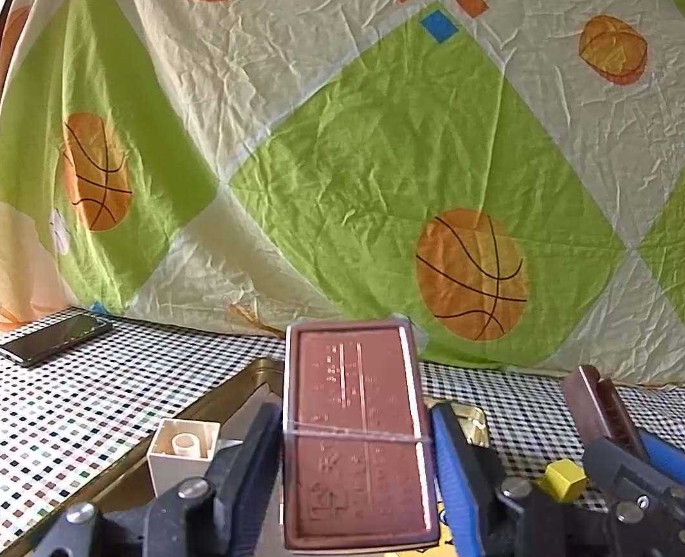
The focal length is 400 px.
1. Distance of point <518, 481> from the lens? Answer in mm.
about 73 millimeters
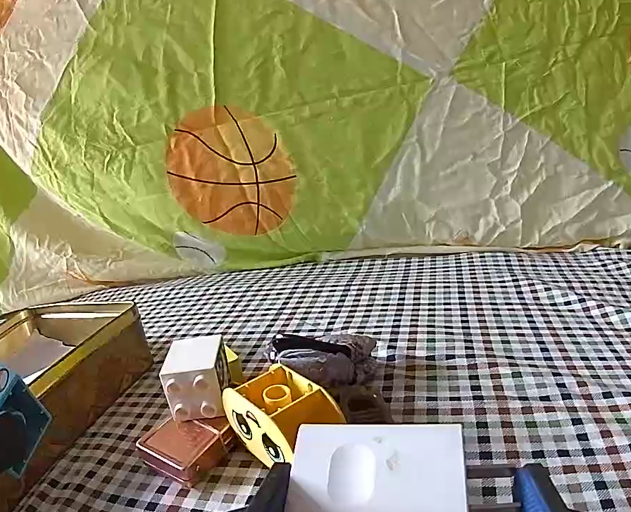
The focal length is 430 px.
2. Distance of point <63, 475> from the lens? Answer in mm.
about 206 millimeters
